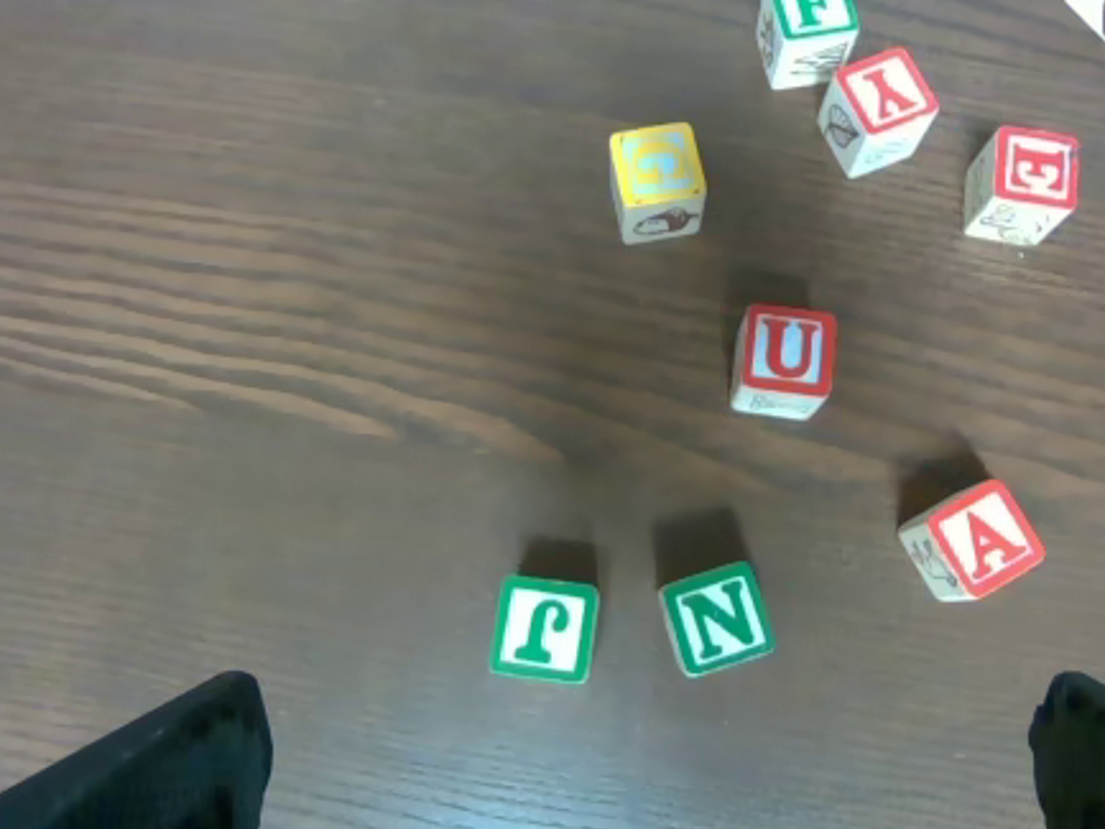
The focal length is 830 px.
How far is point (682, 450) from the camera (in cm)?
30.1
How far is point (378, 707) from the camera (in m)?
0.278
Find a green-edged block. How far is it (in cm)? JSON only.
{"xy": [715, 610], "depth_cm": 25.7}
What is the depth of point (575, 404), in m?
0.304
